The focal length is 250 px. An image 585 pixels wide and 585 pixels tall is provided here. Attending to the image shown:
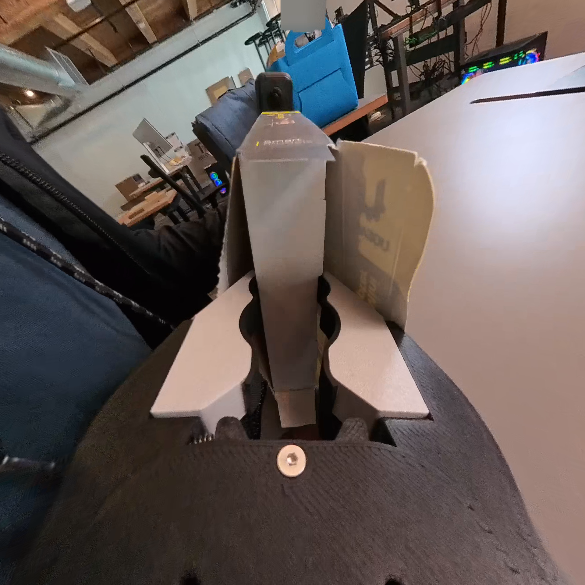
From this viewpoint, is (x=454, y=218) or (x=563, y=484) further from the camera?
(x=454, y=218)

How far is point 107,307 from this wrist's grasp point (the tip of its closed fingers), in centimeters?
15.3

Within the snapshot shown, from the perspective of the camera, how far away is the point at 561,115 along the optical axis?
1.106 ft

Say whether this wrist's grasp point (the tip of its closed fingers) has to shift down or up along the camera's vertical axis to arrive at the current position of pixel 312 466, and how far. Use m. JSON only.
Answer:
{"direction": "down", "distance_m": 0.050}

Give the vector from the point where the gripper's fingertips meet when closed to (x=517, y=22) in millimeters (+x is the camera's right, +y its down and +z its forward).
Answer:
(1914, -2287, 1936)

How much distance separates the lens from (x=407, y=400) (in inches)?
2.64

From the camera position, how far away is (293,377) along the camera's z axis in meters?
0.154

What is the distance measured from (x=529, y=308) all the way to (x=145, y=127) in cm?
426.1

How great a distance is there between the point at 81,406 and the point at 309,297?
0.143 metres

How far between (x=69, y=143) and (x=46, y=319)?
23.007ft

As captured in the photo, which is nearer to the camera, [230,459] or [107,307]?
[230,459]

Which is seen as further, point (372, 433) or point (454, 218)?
point (454, 218)

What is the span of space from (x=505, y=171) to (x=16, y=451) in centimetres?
48.1

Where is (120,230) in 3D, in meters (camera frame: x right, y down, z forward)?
(-0.194, -0.070, 0.277)

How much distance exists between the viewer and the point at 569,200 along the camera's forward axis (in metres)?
0.228

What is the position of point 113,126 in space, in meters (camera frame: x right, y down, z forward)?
(-3.628, -3.368, 4.983)

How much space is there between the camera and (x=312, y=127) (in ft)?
0.412

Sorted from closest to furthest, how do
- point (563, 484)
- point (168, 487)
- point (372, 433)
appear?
point (168, 487)
point (372, 433)
point (563, 484)

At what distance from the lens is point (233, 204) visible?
106 mm

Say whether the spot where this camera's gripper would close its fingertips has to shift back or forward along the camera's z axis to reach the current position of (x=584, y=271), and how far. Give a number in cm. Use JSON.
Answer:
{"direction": "forward", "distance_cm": 2.4}

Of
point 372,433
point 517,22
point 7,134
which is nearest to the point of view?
point 372,433

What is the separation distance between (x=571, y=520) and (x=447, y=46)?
3.407 m

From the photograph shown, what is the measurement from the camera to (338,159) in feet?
0.329

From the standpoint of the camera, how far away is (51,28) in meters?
3.719

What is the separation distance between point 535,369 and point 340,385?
15.5 cm

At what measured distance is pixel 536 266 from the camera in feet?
0.638

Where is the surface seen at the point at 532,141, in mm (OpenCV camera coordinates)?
(314, -198, 322)
